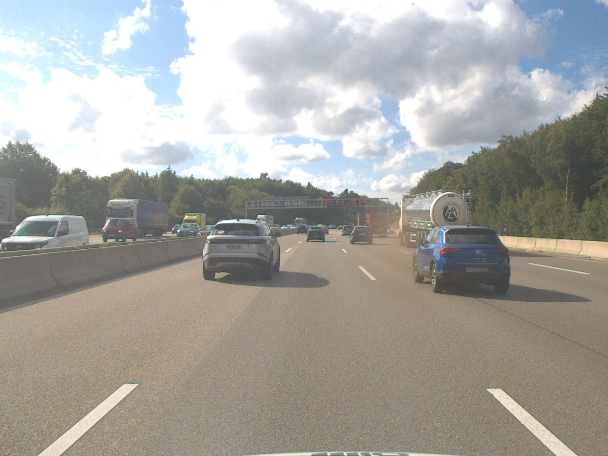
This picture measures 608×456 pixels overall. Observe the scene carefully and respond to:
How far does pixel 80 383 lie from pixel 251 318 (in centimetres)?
434

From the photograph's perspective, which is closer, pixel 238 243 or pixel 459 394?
pixel 459 394

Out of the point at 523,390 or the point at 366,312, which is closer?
the point at 523,390

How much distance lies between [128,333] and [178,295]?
471 centimetres

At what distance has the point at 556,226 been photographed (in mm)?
76390

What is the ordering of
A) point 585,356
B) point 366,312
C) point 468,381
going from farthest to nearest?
point 366,312
point 585,356
point 468,381

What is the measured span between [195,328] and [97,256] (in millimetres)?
9532

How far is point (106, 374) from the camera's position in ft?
21.2

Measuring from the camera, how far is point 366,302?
12517 millimetres

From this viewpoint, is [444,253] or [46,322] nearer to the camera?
[46,322]

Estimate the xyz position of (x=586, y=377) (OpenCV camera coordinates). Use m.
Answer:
(2.93, 1.48, 6.27)

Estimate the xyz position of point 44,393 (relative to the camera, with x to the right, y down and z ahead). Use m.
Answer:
(-2.37, 1.44, 5.71)

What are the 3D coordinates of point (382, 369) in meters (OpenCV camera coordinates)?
(0.84, 1.44, 6.53)

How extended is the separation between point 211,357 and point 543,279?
44.3 ft

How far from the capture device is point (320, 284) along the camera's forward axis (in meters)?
16.4

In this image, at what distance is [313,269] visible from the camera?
21663 mm

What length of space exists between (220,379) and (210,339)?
81.9 inches

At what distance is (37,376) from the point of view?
6.45 m

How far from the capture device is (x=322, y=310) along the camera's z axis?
11249mm

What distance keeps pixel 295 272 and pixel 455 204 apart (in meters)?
16.9

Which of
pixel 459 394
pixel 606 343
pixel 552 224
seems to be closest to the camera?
pixel 459 394

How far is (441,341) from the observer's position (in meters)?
8.22

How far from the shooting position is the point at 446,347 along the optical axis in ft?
25.4
